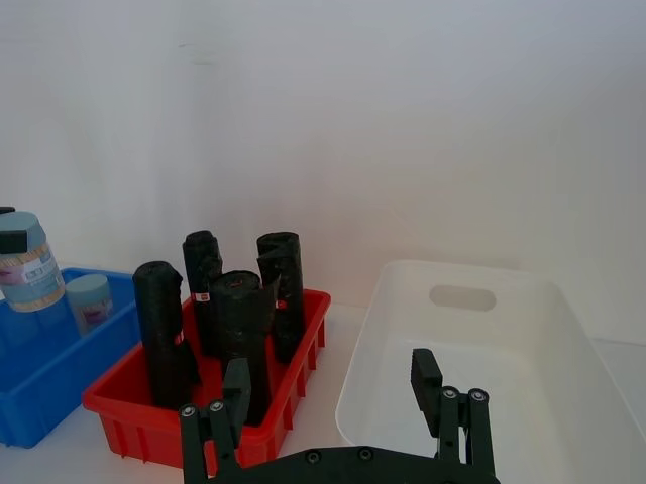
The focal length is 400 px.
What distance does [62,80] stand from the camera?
0.612 meters

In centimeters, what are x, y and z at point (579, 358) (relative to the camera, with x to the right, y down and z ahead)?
(23.0, 10.3, 35.0)

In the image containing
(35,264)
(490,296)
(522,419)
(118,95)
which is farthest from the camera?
(118,95)

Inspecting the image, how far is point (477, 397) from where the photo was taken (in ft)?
0.456

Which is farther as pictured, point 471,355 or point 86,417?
point 471,355

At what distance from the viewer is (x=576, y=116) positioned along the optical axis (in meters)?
0.444

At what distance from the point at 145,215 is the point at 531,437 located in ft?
2.032

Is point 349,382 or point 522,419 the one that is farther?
point 522,419

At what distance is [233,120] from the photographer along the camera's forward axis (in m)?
0.563

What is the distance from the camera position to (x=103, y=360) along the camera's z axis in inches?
17.76

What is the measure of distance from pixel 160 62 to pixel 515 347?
60.7 centimetres

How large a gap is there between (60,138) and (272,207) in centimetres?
38.4

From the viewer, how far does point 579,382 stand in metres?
0.344

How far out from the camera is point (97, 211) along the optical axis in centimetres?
69.2

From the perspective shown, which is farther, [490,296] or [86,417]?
[490,296]

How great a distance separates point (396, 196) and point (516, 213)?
0.501ft

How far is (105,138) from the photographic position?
0.631 m

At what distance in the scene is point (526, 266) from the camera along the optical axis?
52.3cm

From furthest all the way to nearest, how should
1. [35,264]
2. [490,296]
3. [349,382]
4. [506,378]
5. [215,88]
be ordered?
1. [215,88]
2. [490,296]
3. [506,378]
4. [35,264]
5. [349,382]

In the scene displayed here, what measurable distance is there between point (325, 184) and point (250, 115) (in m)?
0.141

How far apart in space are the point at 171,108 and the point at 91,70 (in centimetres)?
14.0

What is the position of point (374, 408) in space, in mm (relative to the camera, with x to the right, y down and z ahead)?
(56, 175, 416)

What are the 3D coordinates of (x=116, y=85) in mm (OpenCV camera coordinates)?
(-307, -236, 591)
